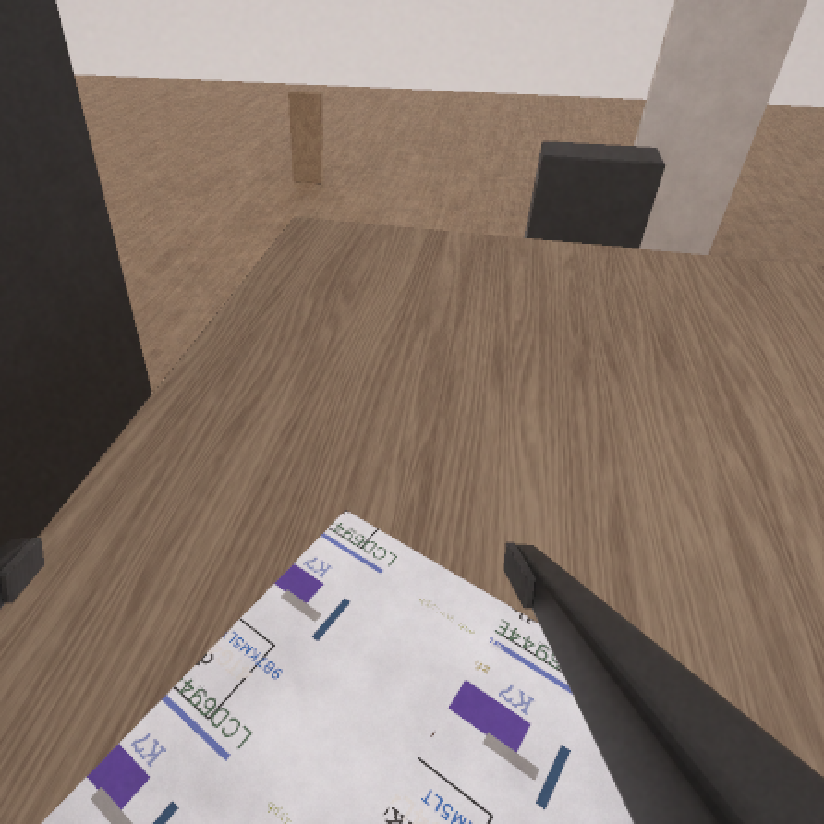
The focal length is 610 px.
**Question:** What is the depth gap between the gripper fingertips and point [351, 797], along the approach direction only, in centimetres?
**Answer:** about 10 centimetres

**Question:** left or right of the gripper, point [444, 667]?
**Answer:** right

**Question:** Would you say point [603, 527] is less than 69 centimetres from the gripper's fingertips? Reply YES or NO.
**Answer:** YES

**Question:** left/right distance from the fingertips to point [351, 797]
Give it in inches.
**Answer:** right 1 inch

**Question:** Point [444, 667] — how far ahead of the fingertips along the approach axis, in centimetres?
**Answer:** about 15 centimetres

